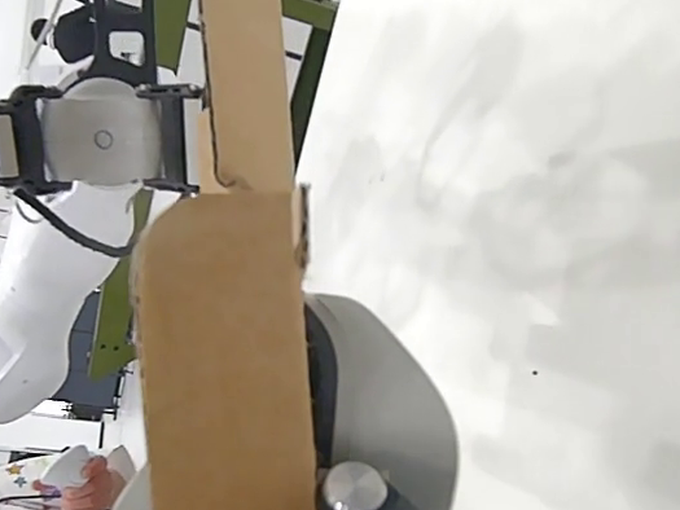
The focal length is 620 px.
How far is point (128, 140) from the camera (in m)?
0.300
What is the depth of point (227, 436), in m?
0.080
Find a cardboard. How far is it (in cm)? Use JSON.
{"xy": [219, 267], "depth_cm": 7.9}
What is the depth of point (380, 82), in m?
0.485
